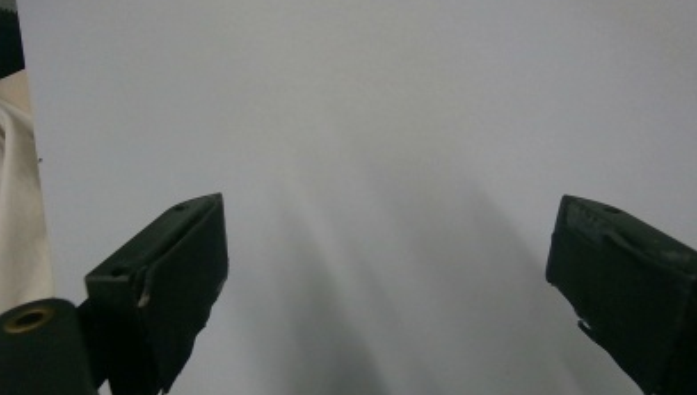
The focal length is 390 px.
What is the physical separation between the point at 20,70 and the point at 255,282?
30.6 cm

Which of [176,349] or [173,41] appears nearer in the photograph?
[176,349]

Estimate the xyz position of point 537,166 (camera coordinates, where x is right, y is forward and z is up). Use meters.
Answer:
(0.093, 0.190, 0.015)

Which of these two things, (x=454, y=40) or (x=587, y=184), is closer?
(x=587, y=184)

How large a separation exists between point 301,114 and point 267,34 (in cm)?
7.0

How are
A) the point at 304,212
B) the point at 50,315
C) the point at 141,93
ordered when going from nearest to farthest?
the point at 50,315, the point at 304,212, the point at 141,93

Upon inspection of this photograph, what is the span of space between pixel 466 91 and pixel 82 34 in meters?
0.241

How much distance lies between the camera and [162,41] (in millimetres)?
238

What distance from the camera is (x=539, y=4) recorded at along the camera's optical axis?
0.251m

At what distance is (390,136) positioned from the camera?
0.200 m

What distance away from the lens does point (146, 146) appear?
0.651 feet

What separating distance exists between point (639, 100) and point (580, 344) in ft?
0.471

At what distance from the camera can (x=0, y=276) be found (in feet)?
0.623

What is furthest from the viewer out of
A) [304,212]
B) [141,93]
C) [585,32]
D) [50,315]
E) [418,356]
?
[585,32]

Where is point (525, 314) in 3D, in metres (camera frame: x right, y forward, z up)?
(0.071, 0.155, -0.047)

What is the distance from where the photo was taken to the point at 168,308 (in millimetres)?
69

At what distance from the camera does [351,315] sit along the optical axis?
6.14 inches

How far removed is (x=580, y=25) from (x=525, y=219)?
150 millimetres

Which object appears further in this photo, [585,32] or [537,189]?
[585,32]

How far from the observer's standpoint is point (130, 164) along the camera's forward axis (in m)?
0.193

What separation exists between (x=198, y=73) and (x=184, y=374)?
0.161 meters

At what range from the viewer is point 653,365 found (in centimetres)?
6.7

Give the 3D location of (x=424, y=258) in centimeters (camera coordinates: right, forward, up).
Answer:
(3.3, 16.7, -2.6)
